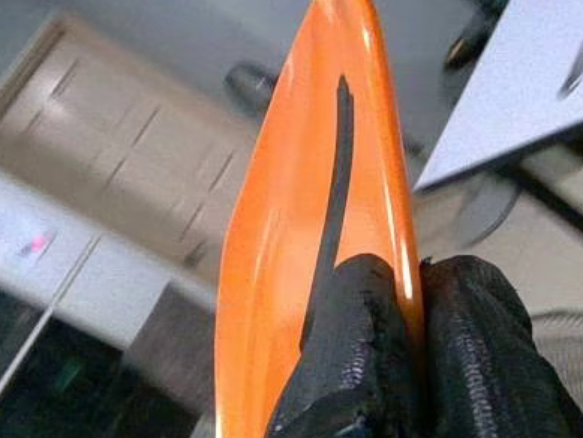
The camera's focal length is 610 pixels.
Query: How far off is the surface at 252,402 from whoever took this picture?
[A] 8.4 inches
[B] 17.2 inches
[C] 12.0 inches
[D] 24.5 inches
Result: [A]
Query: Please give distance of the surface at 525,318 from the surface at 252,402.
[A] 9.4 inches
[B] 5.8 inches
Result: [B]
Query: Please compare the surface at 462,347 and the surface at 255,303 and say which is nearer to the camera.
[A] the surface at 255,303
[B] the surface at 462,347
Result: [B]
Query: Please give distance of the surface at 255,303 from the surface at 269,273. In inches, please.
Result: 0.7 inches.
